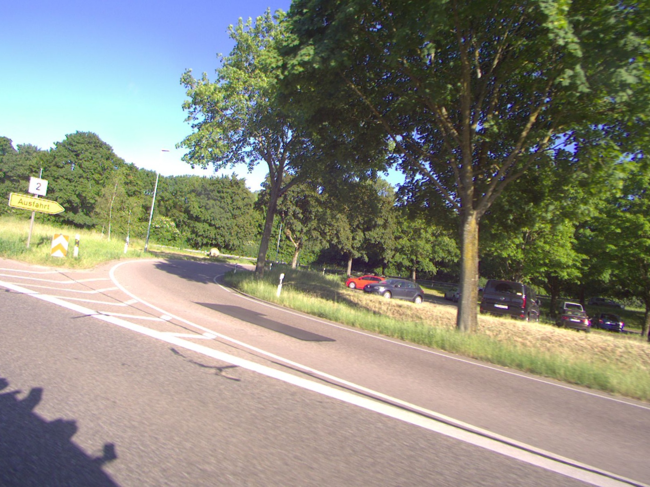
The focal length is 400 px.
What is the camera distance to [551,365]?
8.71 meters

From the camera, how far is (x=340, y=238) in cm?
4185

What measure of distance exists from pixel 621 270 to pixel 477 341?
2613 cm

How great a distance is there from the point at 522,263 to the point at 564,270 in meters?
2.99

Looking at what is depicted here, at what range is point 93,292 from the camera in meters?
9.78

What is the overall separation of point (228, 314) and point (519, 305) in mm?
13708

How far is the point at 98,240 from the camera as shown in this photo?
29.9 m

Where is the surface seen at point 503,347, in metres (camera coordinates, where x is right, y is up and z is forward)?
(4.42, -2.48, 10.16)

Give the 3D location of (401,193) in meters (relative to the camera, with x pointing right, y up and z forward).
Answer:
(2.85, 1.81, 15.28)

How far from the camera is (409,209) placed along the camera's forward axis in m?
16.6

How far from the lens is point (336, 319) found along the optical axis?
12535 mm

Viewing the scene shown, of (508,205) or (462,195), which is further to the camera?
(508,205)

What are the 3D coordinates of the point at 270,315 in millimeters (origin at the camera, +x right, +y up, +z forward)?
(-1559, -1981, 11282)

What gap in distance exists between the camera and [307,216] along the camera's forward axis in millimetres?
43936

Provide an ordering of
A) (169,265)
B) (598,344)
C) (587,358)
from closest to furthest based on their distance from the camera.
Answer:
(587,358) → (598,344) → (169,265)

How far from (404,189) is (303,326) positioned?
736cm

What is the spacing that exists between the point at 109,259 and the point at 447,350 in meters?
17.1

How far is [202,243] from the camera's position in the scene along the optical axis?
74174mm

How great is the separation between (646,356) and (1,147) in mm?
79010

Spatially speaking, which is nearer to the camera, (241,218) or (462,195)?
(462,195)

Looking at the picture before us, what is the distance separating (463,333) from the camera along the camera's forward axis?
10817 mm

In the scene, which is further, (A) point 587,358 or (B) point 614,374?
(A) point 587,358

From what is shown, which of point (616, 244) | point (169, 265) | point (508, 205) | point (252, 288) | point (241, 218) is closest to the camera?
point (508, 205)
